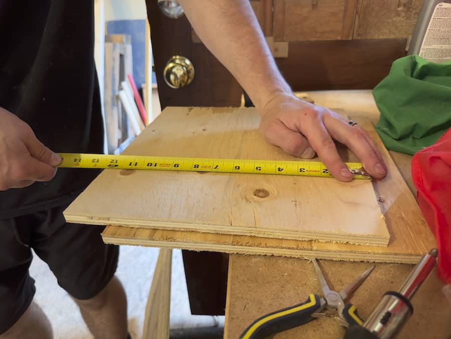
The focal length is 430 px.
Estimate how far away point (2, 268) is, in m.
0.672
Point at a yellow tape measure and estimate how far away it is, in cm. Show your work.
Position in the image: (206, 165)
Opposite edges: (58, 153), (369, 178)
Size in pixels = sqrt((369 - 58)^2 + (178 - 153)^2) = 312 px
Real size ≈ 38.0 cm
Distance = focal length * real size / size in pixels = 430 * 38.0 / 312 = 52.4 cm
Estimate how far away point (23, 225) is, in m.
0.678
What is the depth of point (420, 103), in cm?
56.3
